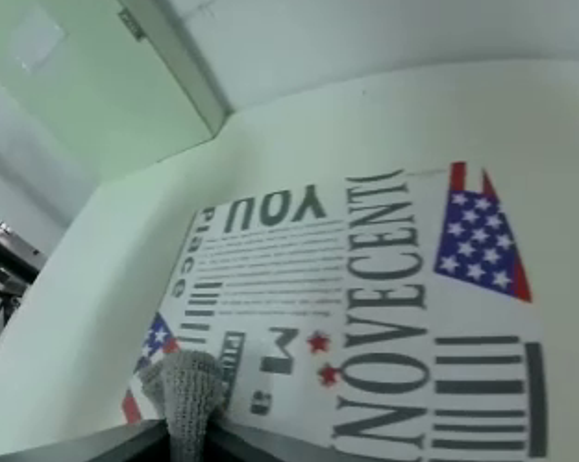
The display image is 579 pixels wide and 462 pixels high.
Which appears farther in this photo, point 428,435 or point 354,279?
point 354,279

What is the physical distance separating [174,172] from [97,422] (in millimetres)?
292

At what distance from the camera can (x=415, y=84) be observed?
0.919ft

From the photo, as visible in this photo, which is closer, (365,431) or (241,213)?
(365,431)

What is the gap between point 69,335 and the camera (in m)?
0.204

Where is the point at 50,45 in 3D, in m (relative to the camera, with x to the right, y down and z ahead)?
(-0.247, -0.238, 0.228)

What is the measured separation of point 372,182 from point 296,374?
0.104 m

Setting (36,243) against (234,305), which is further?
(36,243)

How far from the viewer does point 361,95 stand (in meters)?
0.296

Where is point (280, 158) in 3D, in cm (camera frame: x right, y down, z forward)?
(-0.7, -6.8, 26.9)

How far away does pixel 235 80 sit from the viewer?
0.349m

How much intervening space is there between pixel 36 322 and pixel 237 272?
30.8 cm

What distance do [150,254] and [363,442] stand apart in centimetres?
23.2

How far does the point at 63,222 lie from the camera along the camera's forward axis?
2.183ft

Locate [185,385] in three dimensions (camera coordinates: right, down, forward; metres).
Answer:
(-0.034, 0.055, 0.085)

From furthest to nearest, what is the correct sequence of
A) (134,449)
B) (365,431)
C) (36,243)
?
(36,243)
(365,431)
(134,449)

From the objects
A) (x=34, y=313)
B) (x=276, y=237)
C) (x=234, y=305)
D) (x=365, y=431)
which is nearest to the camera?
(x=365, y=431)

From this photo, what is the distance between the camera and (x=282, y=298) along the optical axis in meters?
0.125

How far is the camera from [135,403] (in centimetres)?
10.2

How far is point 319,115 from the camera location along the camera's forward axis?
29.7cm

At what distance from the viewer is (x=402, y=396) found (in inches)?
3.40

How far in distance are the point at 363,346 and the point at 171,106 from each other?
0.334 m

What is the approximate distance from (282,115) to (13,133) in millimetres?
583
